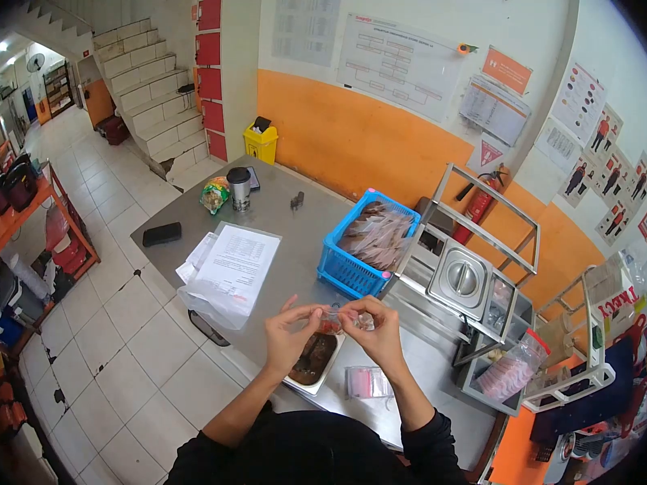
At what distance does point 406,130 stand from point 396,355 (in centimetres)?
161.3

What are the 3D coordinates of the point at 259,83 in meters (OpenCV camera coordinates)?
(-0.600, -1.544, 1.989)

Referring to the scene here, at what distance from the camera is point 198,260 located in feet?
2.461

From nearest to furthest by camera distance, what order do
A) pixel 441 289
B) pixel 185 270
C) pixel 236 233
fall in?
pixel 441 289, pixel 185 270, pixel 236 233

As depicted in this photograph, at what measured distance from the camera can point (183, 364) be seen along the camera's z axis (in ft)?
3.782

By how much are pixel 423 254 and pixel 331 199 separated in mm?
433

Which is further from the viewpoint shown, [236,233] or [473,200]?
[473,200]

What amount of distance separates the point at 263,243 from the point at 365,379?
0.542m

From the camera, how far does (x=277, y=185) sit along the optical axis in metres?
1.027

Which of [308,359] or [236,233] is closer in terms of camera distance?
[308,359]

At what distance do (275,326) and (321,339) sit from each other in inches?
12.73

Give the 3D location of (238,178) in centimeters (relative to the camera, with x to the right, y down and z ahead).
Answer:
(-29.8, -22.6, 81.5)

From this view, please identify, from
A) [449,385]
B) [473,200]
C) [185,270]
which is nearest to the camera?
[449,385]

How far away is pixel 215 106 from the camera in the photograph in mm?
1803

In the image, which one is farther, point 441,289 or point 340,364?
point 340,364

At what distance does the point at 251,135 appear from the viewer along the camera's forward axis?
2.112 meters

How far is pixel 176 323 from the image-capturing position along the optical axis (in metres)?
1.306

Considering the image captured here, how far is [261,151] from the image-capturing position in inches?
84.66

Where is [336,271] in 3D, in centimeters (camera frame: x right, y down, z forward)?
(4.1, 9.4, 81.1)

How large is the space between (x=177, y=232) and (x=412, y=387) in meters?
0.865

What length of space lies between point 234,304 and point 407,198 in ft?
4.841

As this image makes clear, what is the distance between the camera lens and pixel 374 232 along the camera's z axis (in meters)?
0.683

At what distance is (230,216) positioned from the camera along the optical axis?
904 mm
